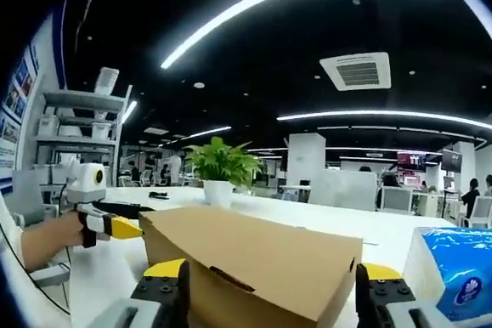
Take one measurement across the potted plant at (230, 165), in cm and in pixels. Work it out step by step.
True size ≈ 28.0 cm
Endpoints: (201, 179), (253, 155)
Apparent size = √((253 − 201)² + (179 − 155)²) = 57 px
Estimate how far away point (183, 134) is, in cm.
541.1
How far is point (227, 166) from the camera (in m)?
0.805
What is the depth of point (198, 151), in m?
0.838
